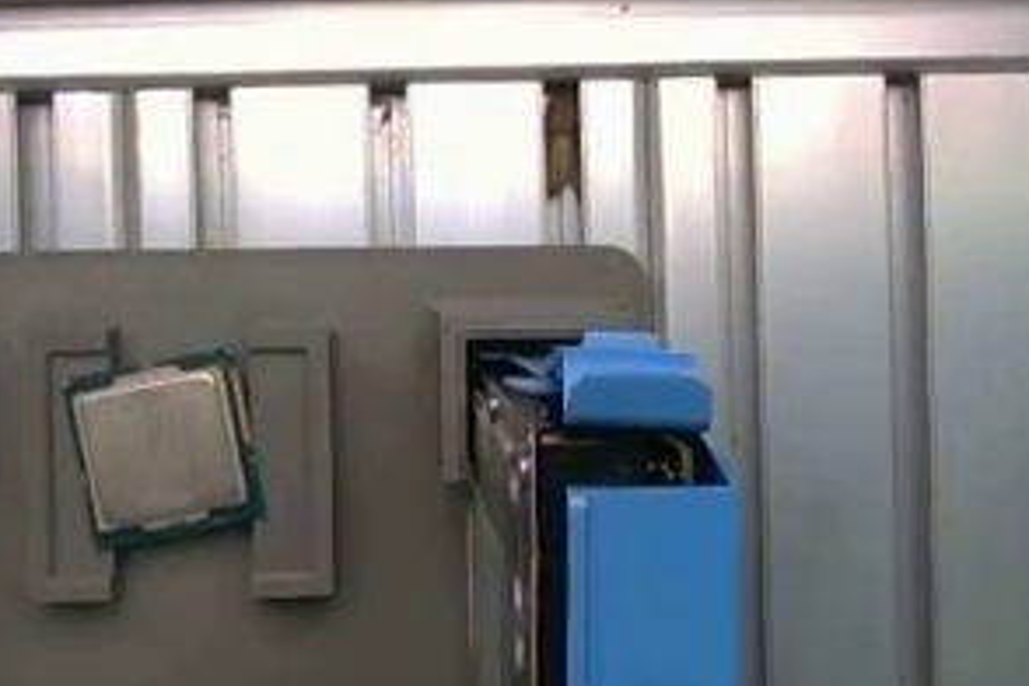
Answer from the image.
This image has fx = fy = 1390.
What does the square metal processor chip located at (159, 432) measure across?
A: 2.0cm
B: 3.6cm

B

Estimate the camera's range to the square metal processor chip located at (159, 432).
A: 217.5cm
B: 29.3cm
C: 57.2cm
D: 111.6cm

B

